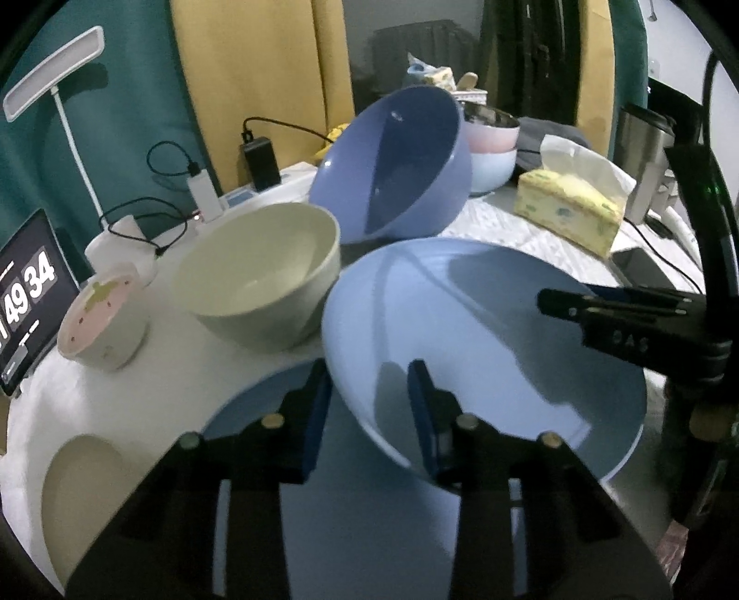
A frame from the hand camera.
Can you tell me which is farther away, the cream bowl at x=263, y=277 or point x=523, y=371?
cream bowl at x=263, y=277

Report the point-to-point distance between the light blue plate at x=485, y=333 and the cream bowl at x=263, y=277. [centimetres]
18.3

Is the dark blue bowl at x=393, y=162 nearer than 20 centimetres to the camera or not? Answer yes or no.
no

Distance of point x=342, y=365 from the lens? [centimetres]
12.1

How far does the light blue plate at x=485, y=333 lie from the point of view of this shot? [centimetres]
17.2

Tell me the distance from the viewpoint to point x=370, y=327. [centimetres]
15.7

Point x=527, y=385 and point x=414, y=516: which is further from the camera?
point x=527, y=385

